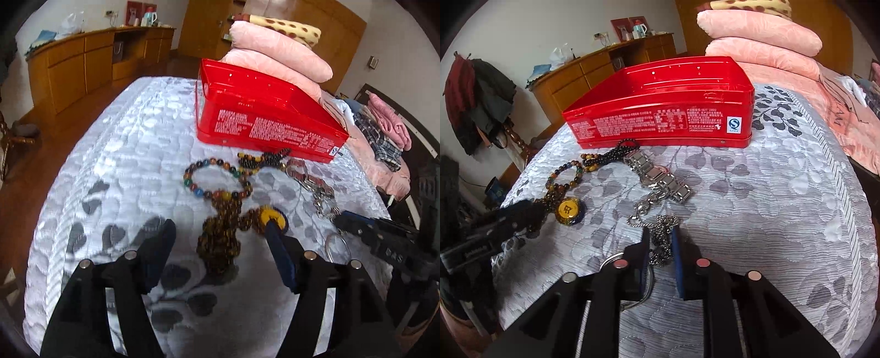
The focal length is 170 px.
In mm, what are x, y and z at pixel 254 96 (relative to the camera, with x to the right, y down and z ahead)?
(83, -210, 376)

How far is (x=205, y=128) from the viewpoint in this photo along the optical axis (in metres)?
0.189

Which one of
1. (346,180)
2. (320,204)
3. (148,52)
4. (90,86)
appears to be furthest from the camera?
(148,52)

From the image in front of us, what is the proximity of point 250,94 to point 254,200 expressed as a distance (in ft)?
1.023

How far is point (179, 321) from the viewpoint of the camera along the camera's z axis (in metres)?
0.081

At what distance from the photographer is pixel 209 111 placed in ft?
0.572

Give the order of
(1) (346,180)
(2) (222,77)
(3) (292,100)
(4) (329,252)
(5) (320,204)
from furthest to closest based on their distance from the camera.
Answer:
(3) (292,100)
(2) (222,77)
(1) (346,180)
(5) (320,204)
(4) (329,252)

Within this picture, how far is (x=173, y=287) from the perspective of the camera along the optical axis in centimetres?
9.6

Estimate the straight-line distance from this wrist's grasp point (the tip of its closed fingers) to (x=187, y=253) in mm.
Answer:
35

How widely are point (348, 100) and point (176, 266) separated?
2540mm

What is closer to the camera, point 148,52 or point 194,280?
point 194,280

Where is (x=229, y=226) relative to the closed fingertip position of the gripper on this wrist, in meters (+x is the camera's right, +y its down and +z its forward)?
(0.007, 0.002, 0.007)

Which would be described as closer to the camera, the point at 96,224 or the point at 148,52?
the point at 96,224

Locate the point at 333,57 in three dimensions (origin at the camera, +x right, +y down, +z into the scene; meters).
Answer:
(2.213, -2.437, 2.085)

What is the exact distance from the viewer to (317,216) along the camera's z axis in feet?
0.576

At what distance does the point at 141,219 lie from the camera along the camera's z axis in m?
0.123

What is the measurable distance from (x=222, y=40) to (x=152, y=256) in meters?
4.040

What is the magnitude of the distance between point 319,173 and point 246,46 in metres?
0.904

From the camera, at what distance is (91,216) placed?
4.24 inches

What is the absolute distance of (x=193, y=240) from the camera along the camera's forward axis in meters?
0.125

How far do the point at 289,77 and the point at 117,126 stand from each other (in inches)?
37.97

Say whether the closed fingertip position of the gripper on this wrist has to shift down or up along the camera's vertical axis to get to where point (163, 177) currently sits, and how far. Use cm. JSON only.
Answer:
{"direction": "up", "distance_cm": 3.8}

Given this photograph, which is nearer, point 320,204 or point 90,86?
point 320,204

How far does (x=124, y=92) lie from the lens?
256 mm

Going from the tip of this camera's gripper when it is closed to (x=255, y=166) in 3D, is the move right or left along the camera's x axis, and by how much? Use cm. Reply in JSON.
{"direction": "right", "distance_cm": 3.8}

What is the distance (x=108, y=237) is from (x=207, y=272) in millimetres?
80

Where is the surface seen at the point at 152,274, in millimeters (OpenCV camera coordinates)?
(-33, 44, 67)
